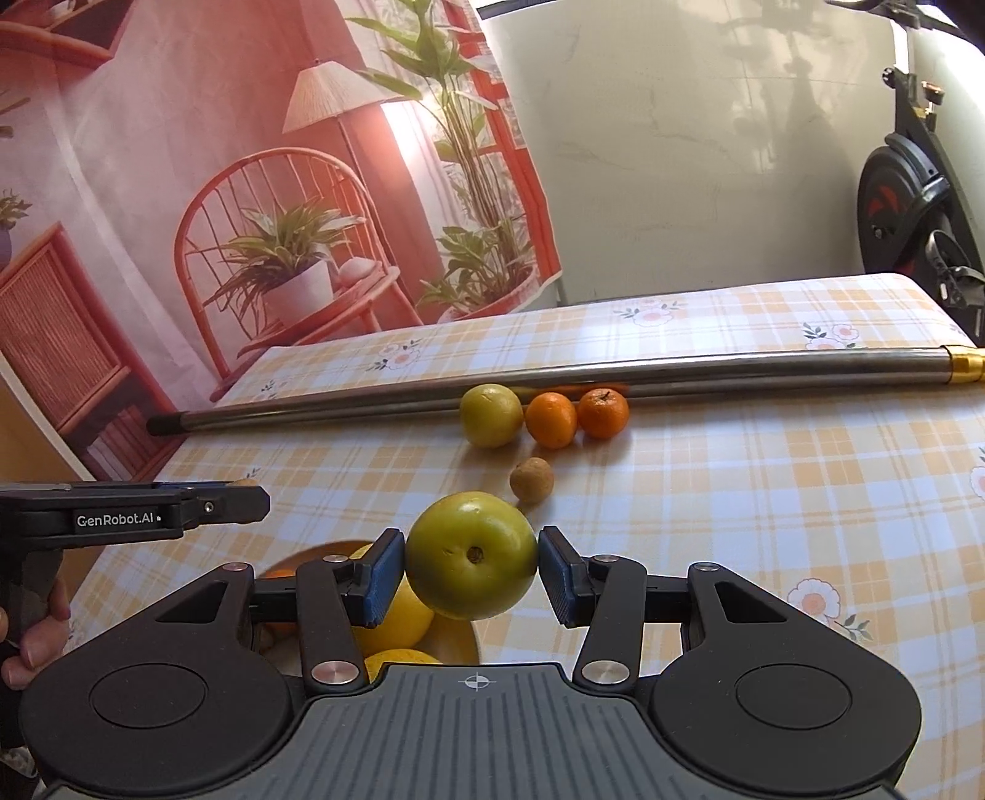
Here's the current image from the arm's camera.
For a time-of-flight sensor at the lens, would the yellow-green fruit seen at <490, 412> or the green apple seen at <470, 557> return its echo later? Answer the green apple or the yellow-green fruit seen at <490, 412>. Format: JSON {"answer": "the yellow-green fruit"}
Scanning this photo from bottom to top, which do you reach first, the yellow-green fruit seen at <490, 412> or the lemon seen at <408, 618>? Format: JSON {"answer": "the lemon"}
